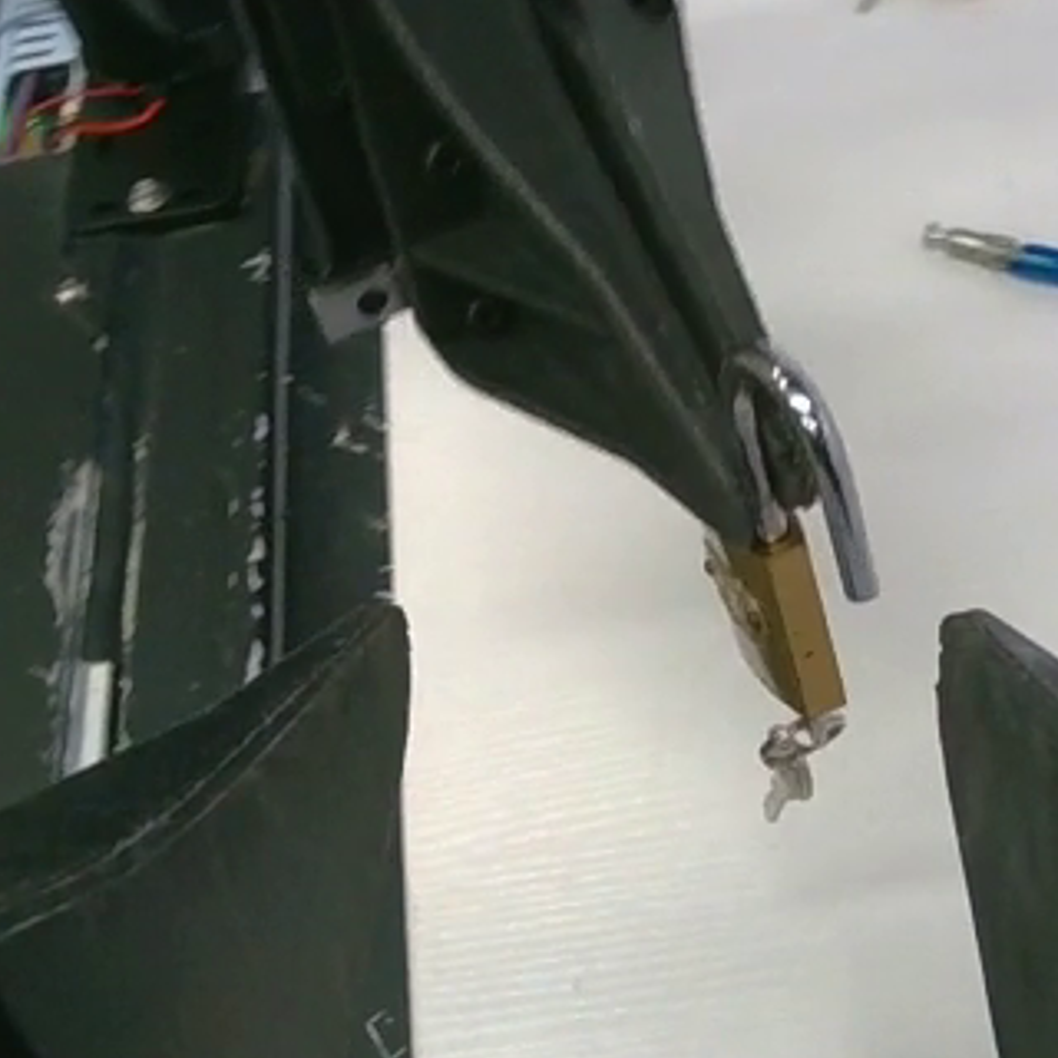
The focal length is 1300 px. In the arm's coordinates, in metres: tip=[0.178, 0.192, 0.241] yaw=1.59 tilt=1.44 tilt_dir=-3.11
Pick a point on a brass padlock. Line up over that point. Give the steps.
Brass padlock: at (768, 583)
Spot straight below the gripper: (747, 1019)
Gap right in the picture ≈ 0.010 m
Gap up in the picture ≈ 0.026 m
Picture right, in the arm's axes = (cos(yaw), sin(yaw)) = (cos(1.59), sin(1.59)) = (-0.019, 1.000)
Picture up, in the arm's axes = (-sin(yaw), cos(yaw)) = (-1.000, -0.019)
Move = gap right × picture right + gap up × picture up = 0.010 × (-0.019, 1.000) + 0.026 × (-1.000, -0.019) = (-0.026, 0.010) m
Target = tip + move = (0.178, 0.192) + (-0.026, 0.010) = (0.152, 0.202) m
Distance to move = √((-0.026)² + 0.010²) = 0.028 m
Already lined up (within 0.02 m)? 0.028 ≥ 0.02, so no
